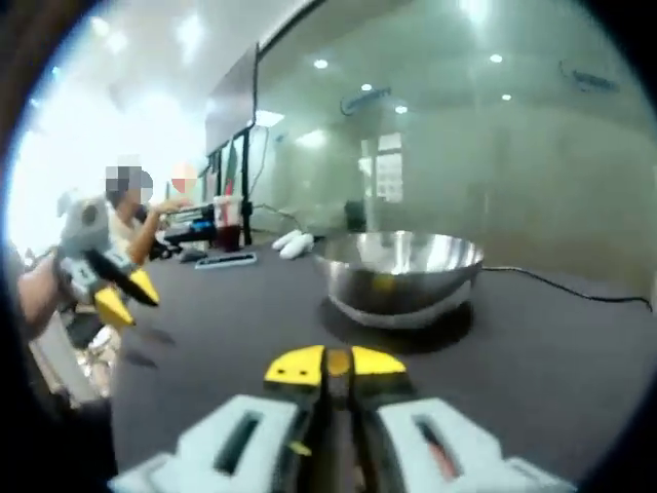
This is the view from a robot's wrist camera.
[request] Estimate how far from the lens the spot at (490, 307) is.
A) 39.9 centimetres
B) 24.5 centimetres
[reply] B)
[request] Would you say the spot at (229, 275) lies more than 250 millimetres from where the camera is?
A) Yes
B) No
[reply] A)
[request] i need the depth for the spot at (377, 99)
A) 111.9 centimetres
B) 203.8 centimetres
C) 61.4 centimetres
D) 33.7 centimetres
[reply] C)
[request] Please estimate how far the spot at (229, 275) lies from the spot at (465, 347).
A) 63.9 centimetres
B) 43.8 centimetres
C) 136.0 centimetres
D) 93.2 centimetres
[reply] B)
